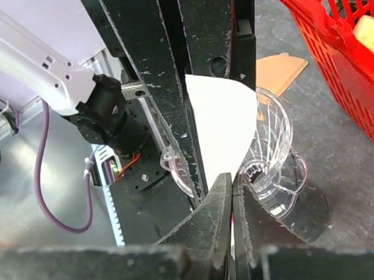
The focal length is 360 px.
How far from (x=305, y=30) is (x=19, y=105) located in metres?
0.71

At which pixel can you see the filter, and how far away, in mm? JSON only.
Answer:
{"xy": [223, 122], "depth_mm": 153}

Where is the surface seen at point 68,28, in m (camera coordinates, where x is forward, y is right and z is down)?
(0.786, -0.247, -0.236)

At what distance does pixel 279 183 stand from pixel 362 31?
0.548 ft

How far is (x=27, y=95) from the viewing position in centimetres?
85.1

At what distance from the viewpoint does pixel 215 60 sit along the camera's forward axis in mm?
148

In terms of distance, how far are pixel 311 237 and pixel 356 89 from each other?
18.7cm

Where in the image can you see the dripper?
[273,157]

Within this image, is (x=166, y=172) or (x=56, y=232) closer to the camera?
(x=166, y=172)

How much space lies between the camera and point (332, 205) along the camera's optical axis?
41.5cm

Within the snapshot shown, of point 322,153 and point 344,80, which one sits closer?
point 344,80

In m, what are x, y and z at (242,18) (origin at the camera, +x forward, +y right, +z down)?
(0.177, 0.028, -0.062)

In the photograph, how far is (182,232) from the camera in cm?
8.6

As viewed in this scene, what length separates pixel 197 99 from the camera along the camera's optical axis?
0.505 feet

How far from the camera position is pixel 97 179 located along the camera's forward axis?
63.2 centimetres

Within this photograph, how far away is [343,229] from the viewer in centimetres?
39.5

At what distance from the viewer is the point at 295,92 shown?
52.3cm

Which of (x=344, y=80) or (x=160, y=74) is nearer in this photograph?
(x=160, y=74)

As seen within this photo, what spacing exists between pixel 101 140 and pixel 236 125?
0.42 metres
